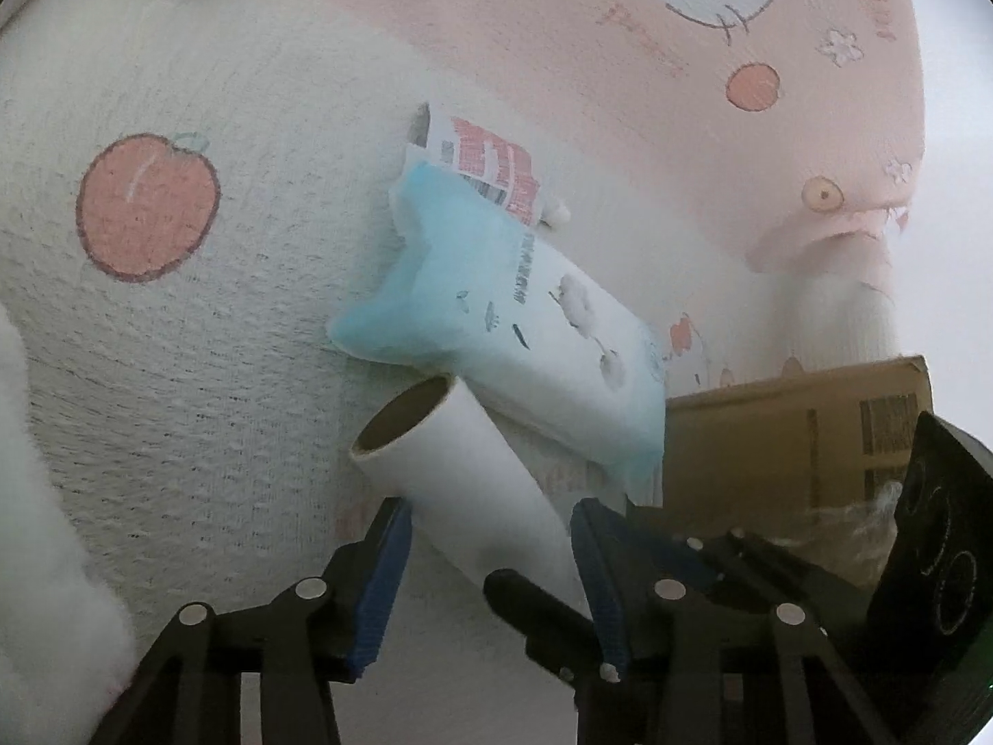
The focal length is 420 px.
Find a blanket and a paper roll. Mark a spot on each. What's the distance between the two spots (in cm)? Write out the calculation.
Blanket: at (186, 370), depth ≈ 9.6 cm
Paper roll: at (474, 485), depth ≈ 12.0 cm
Difference across the image ≈ 8.9 cm
Depth difference = 12.0 - 9.6 = 2.4 cm
Straight-line distance = √(difference across the image² + depth difference²) = √(8.9² + 2.4²) = 9.2 cm
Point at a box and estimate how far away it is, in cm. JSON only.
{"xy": [794, 444], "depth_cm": 18.8}
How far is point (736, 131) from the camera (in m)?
0.290
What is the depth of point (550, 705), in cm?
18.5
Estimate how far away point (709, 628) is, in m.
0.064
